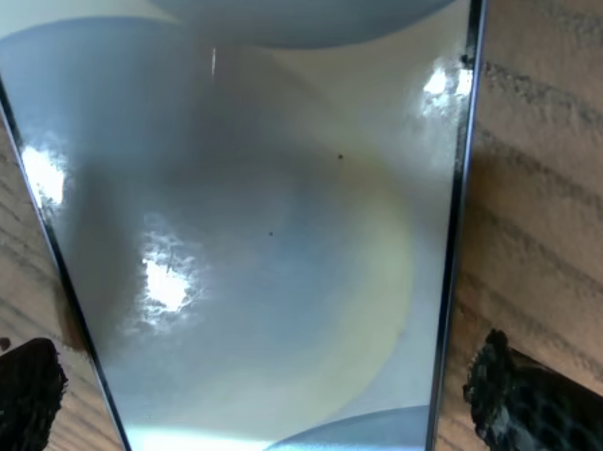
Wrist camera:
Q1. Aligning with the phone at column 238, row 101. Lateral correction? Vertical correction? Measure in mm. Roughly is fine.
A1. left by 5 mm, up by 56 mm

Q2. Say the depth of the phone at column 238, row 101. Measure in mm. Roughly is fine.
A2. 74 mm

